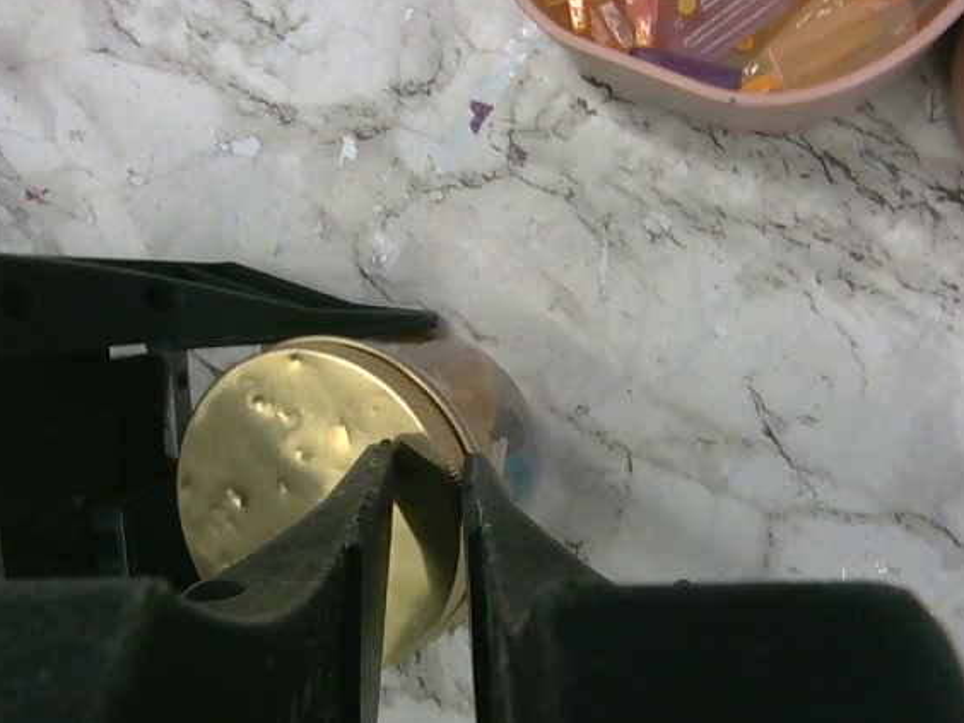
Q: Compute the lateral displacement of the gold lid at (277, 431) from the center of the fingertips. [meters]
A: 0.038 meters to the left
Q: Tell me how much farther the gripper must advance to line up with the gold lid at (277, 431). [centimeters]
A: 1.4 centimeters
